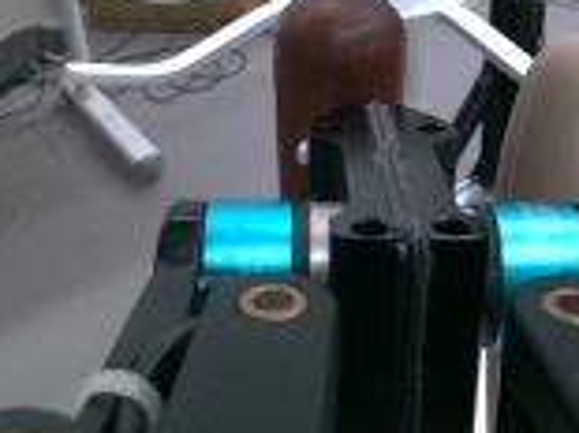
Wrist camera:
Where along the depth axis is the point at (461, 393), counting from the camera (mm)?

Around 88 mm.

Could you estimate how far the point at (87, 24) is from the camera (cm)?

I'd estimate 253.1 cm.

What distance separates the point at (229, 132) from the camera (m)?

Approximately 2.017 m.

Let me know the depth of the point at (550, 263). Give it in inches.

I'd say 3.3 in.

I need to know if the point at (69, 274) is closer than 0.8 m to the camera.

no

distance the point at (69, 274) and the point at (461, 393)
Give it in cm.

~163.7 cm

